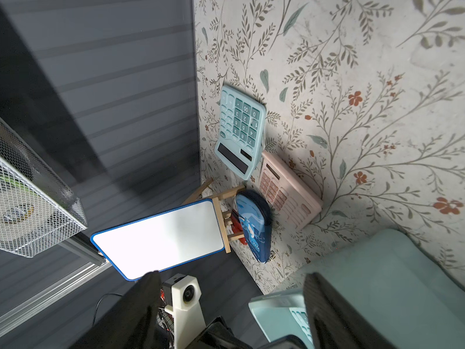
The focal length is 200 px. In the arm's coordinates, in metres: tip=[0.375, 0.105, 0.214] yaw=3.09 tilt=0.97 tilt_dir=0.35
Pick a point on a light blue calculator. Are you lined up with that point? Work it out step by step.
Light blue calculator: pixel (243, 113)
Spot straight below the gripper: (418, 127)
Error right in the image ≈ -0.226 m
Error up in the image ≈ -0.083 m, after correcting for the viewing angle (in raw pixels, the point is above the landing spot)
Image right, in the arm's axes = (cos(yaw), sin(yaw)) = (cos(3.09), sin(3.09)) = (-0.999, 0.052)
Image up, in the arm's axes = (-sin(yaw), cos(yaw)) = (-0.052, -0.999)
Move = error right * image right + error up * image up = -0.226 * (-0.999, 0.052) + (-0.083) * (-0.052, -0.999) = (0.230, 0.071) m
Target = tip + move = (0.375, 0.105) + (0.230, 0.071) = (0.605, 0.176) m
Length of the move = sqrt(0.230^2 + 0.071^2) = 0.241 m
Lined up (within 0.02 m)? 0.241 >= 0.02, so no
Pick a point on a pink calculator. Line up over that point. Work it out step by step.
Pink calculator: pixel (289, 195)
Spot straight below the gripper: (418, 127)
Error right in the image ≈ -0.086 m
Error up in the image ≈ -0.161 m
Image right, in the arm's axes = (cos(yaw), sin(yaw)) = (cos(3.09), sin(3.09)) = (-0.999, 0.052)
Image up, in the arm's axes = (-sin(yaw), cos(yaw)) = (-0.052, -0.999)
Move = error right * image right + error up * image up = -0.086 * (-0.999, 0.052) + (-0.161) * (-0.052, -0.999) = (0.094, 0.156) m
Target = tip + move = (0.375, 0.105) + (0.094, 0.156) = (0.469, 0.261) m
Length of the move = sqrt(0.094^2 + 0.156^2) = 0.182 m
Lined up before moving (within 0.02 m)? 0.182 >= 0.02, so no
